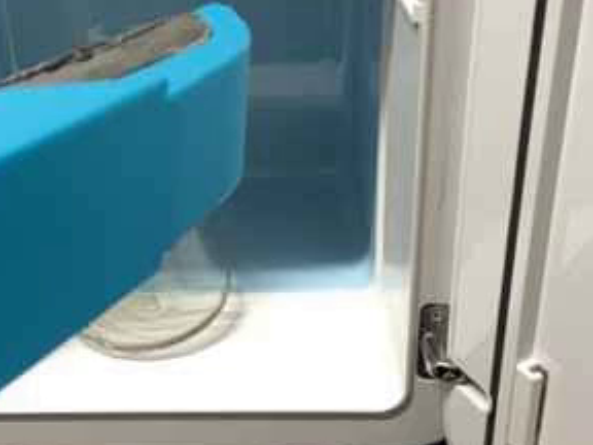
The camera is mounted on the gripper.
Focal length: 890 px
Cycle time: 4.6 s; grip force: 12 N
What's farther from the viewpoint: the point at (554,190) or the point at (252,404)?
I think the point at (252,404).
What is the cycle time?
4.6 s
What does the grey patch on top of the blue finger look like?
The grey patch looks rough and worn, with ragged edges and dark marks.
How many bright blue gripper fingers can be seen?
One bright blue gripper finger can be seen.
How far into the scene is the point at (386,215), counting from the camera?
It's 408 mm away.
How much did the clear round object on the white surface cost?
The photo can't show what the clear round object cost, so I can't tell.
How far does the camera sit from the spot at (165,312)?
I'd say 438 mm.
